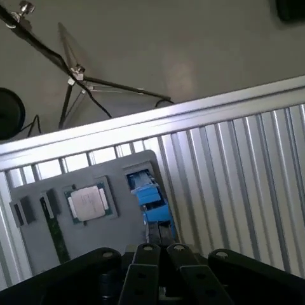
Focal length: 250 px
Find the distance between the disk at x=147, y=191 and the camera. Approximately 207 mm
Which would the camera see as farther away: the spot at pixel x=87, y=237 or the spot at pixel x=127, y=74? The spot at pixel x=127, y=74
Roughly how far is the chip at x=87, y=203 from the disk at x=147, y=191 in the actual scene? Approximately 148 mm
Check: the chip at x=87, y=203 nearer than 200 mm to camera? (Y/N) N
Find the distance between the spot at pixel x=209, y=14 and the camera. Approximately 1156 mm
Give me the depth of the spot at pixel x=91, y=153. Approximately 346 mm
